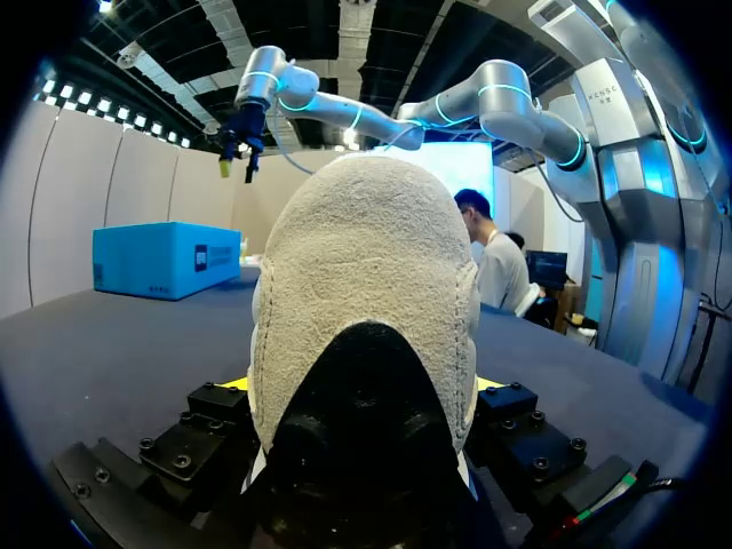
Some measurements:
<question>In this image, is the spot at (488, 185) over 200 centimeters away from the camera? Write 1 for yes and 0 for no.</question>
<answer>0</answer>
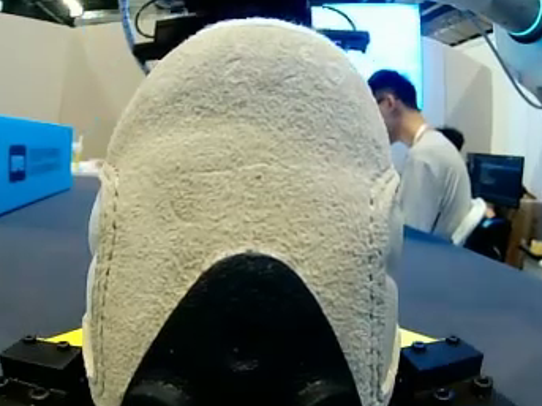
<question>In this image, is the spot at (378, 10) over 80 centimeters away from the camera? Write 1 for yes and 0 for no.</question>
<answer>1</answer>
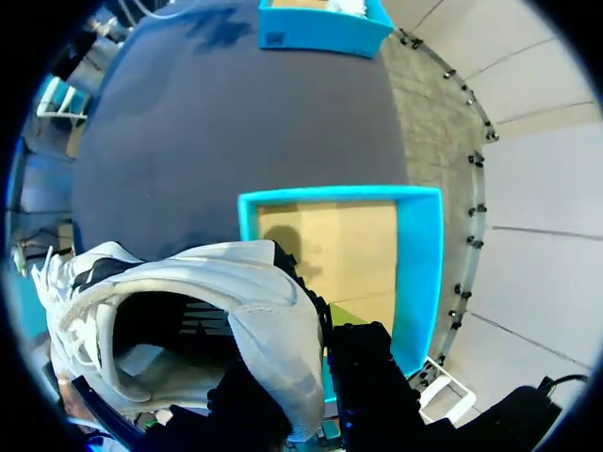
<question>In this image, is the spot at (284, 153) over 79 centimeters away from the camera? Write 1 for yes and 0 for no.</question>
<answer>0</answer>
